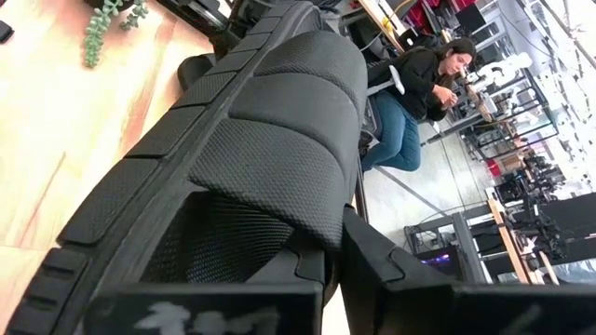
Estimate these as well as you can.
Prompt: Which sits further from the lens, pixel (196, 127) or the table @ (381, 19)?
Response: That's the table @ (381, 19).

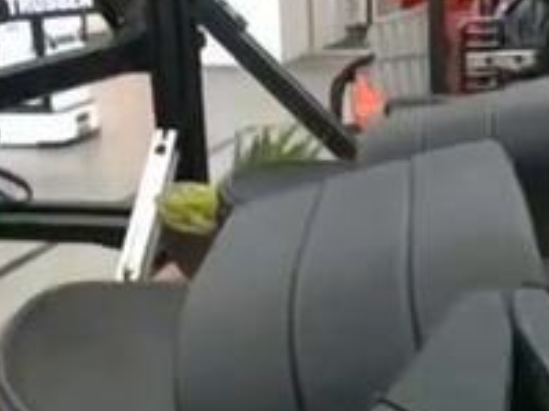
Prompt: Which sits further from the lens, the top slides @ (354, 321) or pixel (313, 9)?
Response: That's pixel (313, 9).

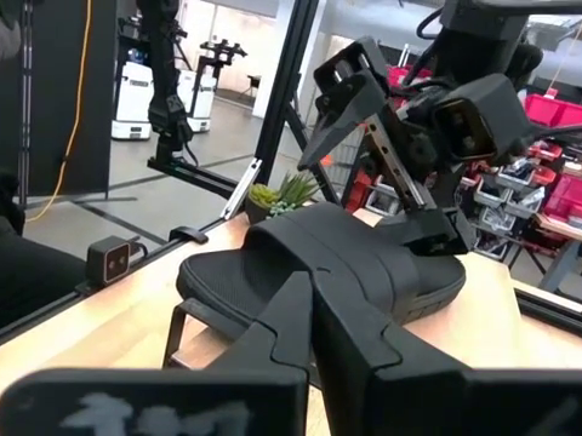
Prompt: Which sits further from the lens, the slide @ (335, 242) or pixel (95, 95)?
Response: That's pixel (95, 95).

